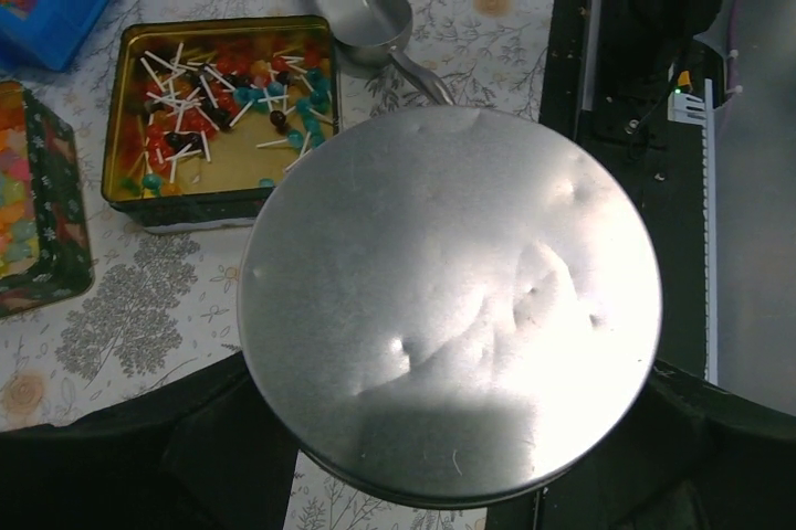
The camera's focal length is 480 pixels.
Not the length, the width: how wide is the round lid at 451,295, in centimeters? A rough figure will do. 8
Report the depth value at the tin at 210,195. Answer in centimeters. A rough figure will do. 35
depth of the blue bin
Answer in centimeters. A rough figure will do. 39
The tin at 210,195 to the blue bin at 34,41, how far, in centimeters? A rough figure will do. 22
